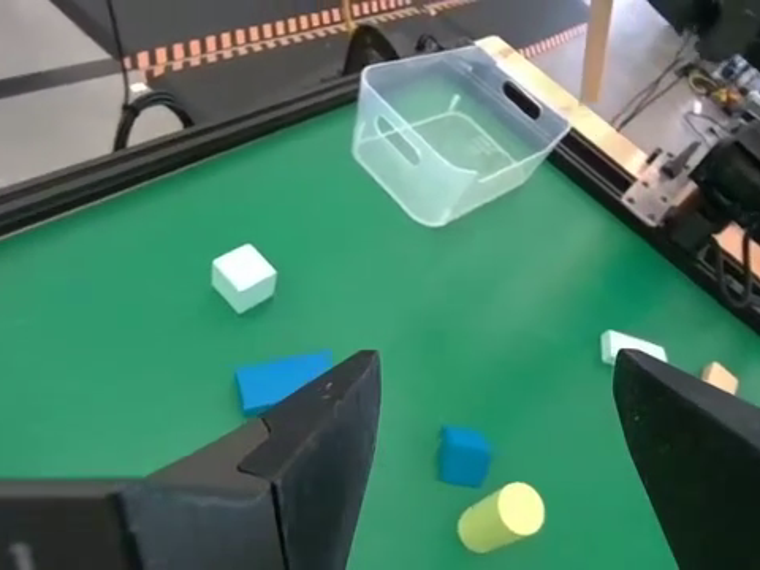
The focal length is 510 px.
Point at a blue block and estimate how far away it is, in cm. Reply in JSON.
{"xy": [466, 453], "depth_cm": 34.5}
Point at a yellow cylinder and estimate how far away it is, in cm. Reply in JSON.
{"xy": [501, 518], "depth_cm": 28.5}
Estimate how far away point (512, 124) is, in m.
0.573
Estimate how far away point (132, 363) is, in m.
0.312
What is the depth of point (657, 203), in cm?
59.9
